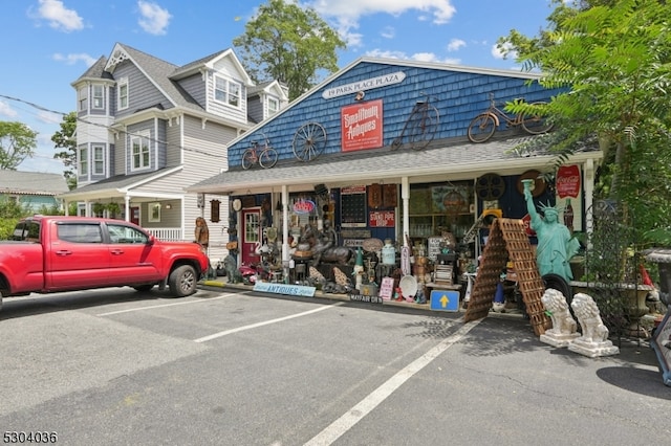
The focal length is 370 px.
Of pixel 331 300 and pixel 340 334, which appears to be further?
pixel 331 300

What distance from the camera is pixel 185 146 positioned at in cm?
1750

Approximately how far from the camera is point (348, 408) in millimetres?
3375

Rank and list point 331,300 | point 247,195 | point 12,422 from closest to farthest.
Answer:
point 12,422, point 331,300, point 247,195

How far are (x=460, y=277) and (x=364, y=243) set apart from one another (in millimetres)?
2534

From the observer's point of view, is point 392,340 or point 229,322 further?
point 229,322

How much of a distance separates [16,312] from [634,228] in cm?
1110

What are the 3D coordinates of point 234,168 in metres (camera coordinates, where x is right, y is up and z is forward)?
(-3.64, 1.98, 13.41)

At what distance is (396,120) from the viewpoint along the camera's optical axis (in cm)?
1002

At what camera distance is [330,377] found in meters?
4.09

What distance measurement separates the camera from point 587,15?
5629 mm

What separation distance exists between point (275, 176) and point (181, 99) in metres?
10.4

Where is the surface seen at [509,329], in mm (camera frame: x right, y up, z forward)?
(2805, -1720, 6027)

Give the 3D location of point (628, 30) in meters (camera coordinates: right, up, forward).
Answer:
(4.13, 2.71, 5.26)

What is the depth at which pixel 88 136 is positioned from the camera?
19500 mm

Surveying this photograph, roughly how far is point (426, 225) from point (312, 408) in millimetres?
7238

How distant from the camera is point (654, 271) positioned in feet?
21.3

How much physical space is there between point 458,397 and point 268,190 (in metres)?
9.34

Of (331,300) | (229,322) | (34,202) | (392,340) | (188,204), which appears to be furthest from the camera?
(34,202)

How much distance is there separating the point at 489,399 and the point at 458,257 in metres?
5.39

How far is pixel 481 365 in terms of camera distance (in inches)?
174

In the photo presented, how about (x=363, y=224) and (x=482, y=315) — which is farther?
(x=363, y=224)

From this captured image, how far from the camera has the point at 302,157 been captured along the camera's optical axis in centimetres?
1167
